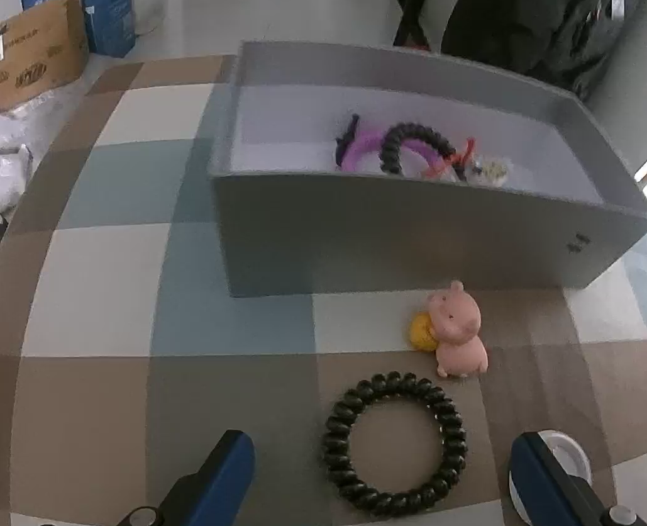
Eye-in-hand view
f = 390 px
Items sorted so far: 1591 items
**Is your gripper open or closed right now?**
My gripper is open.

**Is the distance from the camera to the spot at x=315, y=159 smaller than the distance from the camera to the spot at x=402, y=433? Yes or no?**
no

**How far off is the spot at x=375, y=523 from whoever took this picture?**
105 mm

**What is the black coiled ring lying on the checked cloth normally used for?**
It is a hair tie, normally used for holding hair back.

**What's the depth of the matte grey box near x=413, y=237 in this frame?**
128 mm

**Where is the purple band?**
In the grey box

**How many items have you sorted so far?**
I have sorted 1591 items so far.

